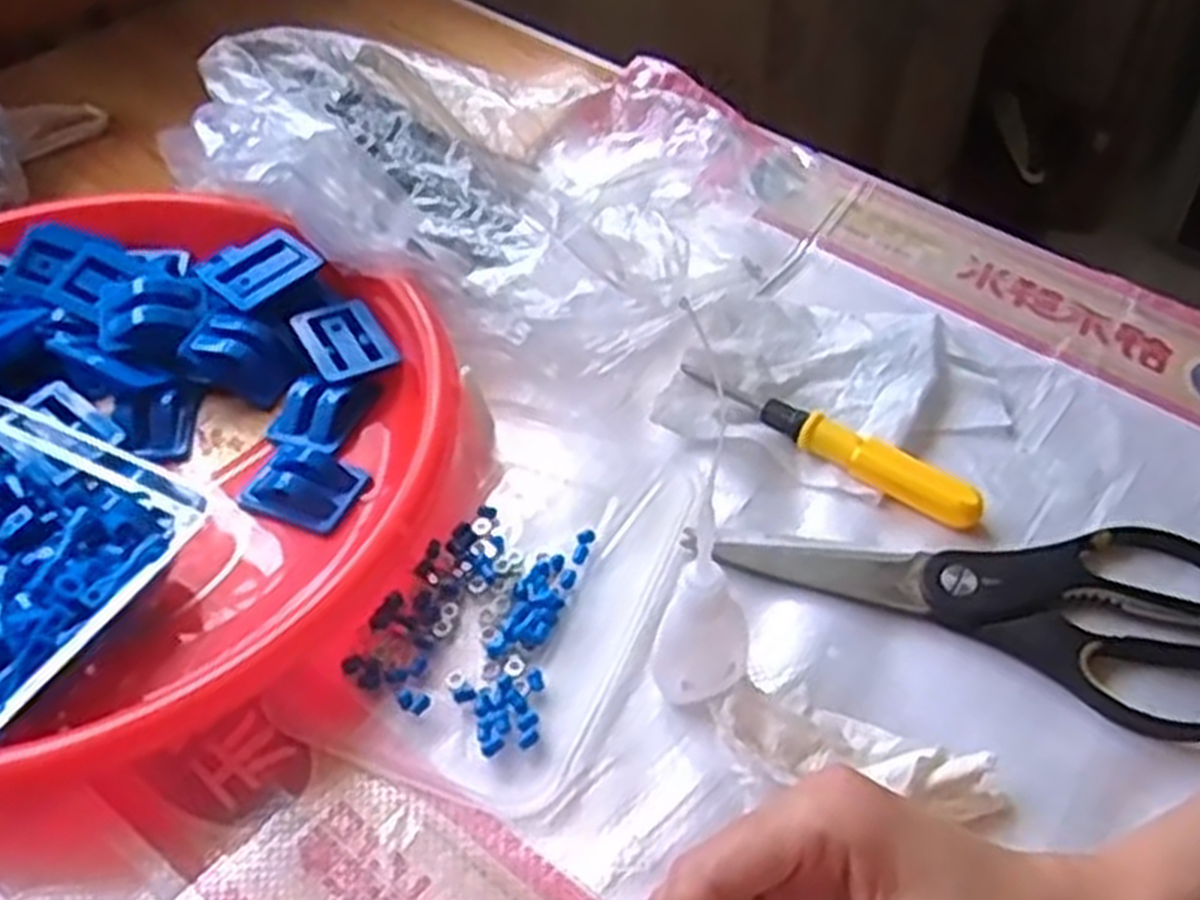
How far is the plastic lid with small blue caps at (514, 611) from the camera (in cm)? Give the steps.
Endpoints: (673, 446), (412, 781)
Physical size ≈ 16.3 cm
Apparent size = √((673 - 412)² + (781 - 446)²) = 425 px
Focal length ≈ 1100 px
Distance from the camera = focal length × physical size / apparent size = 1100 × 16.3 / 425 = 42.2 cm
